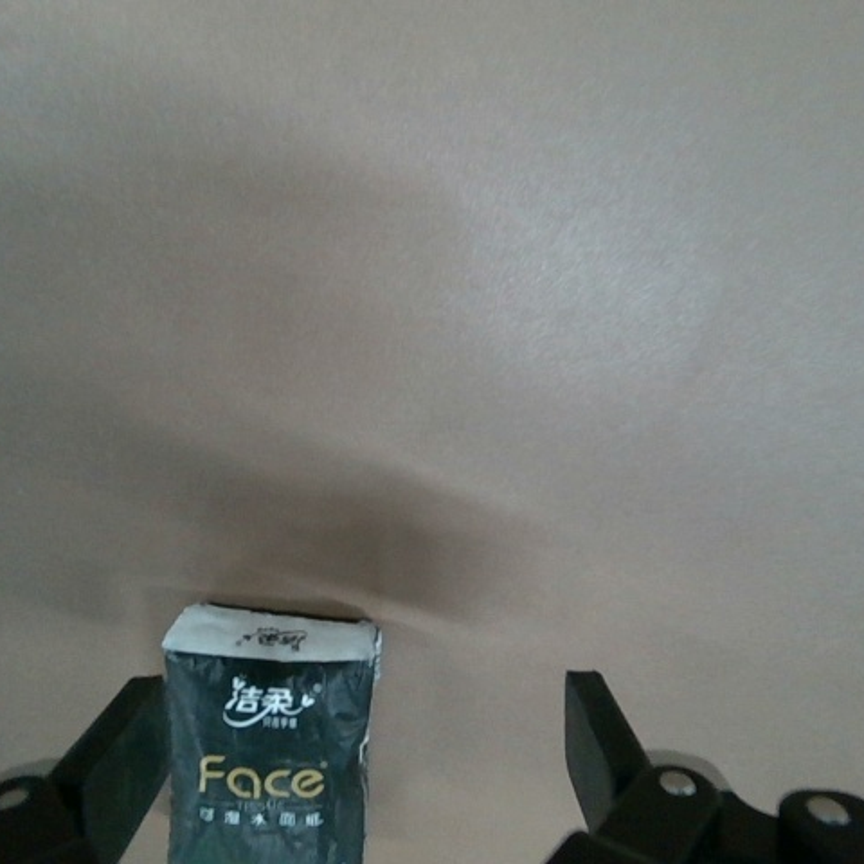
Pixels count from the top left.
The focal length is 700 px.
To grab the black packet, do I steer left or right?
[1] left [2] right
1
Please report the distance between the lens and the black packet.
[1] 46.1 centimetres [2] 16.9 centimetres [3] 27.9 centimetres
2
